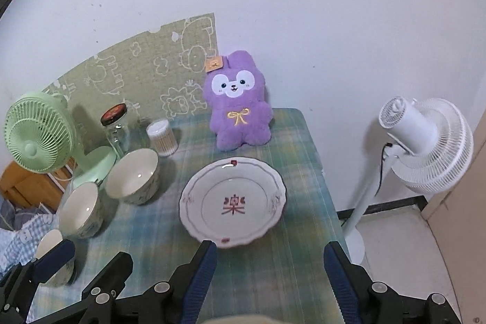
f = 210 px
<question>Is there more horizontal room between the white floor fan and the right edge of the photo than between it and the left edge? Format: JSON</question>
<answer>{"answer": "no"}</answer>
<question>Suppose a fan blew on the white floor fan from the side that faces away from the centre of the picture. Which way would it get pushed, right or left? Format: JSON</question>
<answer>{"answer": "left"}</answer>
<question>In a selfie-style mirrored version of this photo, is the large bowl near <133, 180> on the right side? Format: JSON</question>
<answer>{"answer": "yes"}</answer>
